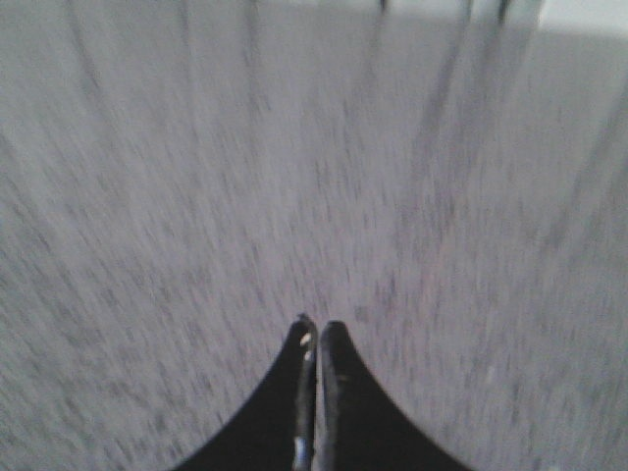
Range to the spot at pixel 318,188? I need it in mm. About 286 millimetres.
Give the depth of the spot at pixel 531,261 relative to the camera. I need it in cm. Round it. About 25 centimetres.
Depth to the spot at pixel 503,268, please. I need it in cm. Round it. About 24 centimetres.
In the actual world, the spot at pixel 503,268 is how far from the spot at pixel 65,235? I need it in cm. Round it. About 22 centimetres.
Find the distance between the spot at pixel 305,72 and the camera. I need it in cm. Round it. About 42 centimetres.
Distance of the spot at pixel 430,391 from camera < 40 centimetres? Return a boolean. True
